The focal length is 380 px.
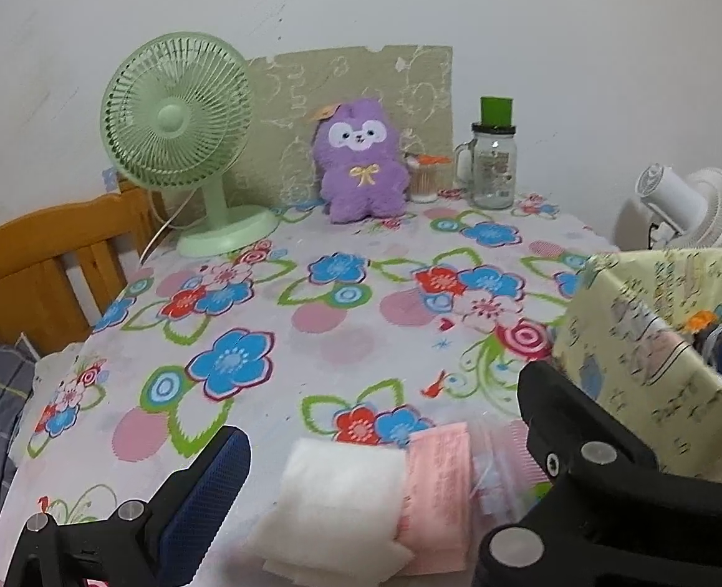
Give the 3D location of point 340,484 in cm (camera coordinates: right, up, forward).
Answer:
(-1.3, -10.1, 18.7)

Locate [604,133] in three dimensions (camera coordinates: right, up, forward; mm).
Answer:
(523, 368, 672)

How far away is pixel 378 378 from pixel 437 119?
54.7 centimetres

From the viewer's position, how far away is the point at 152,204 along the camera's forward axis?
2.055 feet

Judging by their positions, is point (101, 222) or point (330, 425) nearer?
point (330, 425)

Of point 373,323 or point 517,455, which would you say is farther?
point 373,323

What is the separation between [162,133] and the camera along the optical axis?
40.1 cm

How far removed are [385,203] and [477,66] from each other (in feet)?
1.11

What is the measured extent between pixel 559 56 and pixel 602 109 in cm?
15.8

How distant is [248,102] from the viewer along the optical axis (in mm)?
434

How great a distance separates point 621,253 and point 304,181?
57.6 cm

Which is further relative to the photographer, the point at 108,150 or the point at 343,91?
the point at 343,91

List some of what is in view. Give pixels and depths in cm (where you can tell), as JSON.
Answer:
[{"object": "white folded cloth", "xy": [338, 499], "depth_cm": 17.7}, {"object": "pink folded cloth", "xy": [438, 494], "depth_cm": 17.9}, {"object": "clear plastic packet", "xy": [489, 476]}]

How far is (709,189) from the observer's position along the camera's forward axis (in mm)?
552

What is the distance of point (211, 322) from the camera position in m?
0.38

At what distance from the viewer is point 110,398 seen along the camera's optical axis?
0.29m

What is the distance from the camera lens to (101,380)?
0.31 meters

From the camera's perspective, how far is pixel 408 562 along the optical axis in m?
0.15
